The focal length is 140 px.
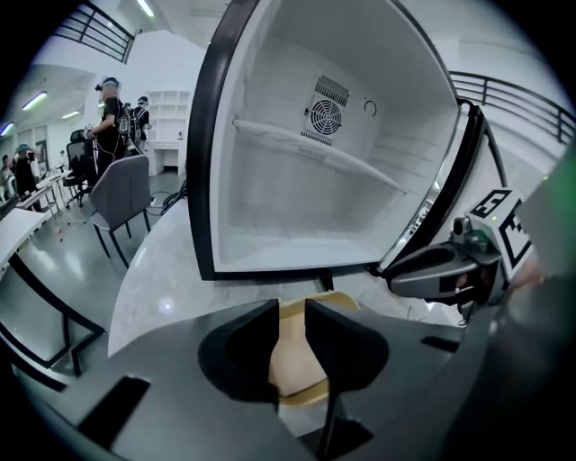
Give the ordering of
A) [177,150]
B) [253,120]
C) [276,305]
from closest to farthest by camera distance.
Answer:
[276,305], [253,120], [177,150]

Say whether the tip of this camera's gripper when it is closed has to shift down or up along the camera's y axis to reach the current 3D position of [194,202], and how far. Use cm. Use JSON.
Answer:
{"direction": "up", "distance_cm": 8.1}

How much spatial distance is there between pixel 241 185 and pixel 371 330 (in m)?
0.336

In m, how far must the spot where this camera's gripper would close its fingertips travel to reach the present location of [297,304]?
0.083

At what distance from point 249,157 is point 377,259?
1.281ft

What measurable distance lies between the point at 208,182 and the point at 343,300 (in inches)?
9.62

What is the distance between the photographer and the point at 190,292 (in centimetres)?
17.5

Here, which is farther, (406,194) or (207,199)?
(406,194)

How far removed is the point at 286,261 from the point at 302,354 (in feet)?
0.457

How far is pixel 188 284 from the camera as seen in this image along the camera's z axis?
18.3 cm

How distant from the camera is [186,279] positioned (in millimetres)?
189

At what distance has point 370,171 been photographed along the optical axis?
0.620 ft

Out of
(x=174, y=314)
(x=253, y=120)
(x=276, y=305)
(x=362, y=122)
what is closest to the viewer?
(x=276, y=305)

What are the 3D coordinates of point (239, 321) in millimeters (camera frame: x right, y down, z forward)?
(-27, 48, 62)

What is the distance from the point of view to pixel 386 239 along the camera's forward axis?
0.987 ft

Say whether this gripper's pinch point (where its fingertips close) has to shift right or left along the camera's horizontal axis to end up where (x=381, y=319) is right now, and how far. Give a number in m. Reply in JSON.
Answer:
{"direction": "right", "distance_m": 0.038}

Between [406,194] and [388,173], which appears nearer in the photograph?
[406,194]

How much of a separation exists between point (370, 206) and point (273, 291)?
332 millimetres

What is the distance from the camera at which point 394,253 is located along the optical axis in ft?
0.953

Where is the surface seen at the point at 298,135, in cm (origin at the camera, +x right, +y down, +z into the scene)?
(1.0, -10.9, 13.5)

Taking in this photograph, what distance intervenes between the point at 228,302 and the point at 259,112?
0.358 metres

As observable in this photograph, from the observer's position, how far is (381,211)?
1.030ft

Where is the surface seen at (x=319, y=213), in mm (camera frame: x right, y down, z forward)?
(89, -55, 409)

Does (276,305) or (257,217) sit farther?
(257,217)

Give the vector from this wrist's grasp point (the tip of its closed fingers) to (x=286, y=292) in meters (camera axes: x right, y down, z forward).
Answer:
(-0.014, 0.054, 0.120)

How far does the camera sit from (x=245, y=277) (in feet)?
0.646

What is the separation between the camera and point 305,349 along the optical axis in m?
0.155
